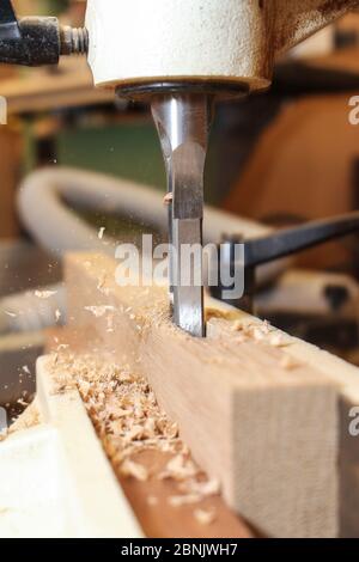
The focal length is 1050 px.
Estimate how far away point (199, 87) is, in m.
0.470
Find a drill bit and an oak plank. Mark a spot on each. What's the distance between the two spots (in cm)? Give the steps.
Drill bit: at (186, 199), depth ≈ 48.0 cm
Oak plank: at (226, 401), depth ≈ 38.9 cm
Difference in the image plane ≈ 8.4 cm
Depth difference = 48.0 − 38.9 = 9.1 cm
Distance = √(difference in the image plane² + depth difference²) = √(8.4² + 9.1²) = 12.4 cm
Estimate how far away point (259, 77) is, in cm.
48.0
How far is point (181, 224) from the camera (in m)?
0.481
